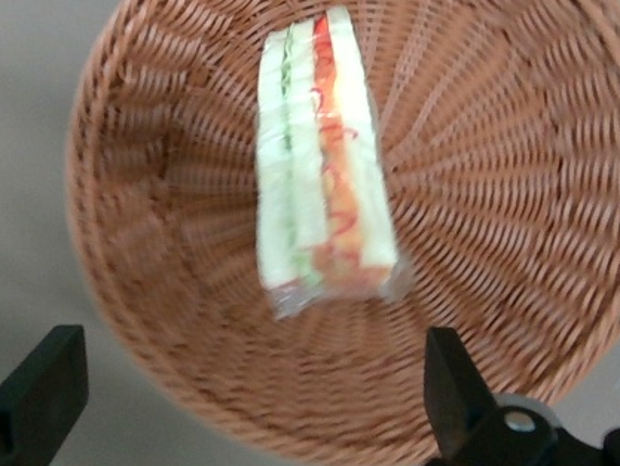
<question>Where do I need to move, side to side and up and down, to be pointing at the round reddish-brown wicker basket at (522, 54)?</question>
<answer>13.1 cm right / 7.9 cm up</answer>
<question>How far is the round reddish-brown wicker basket beyond where the jaws currently end, along the gripper axis?</question>
<answer>about 15.9 cm</answer>
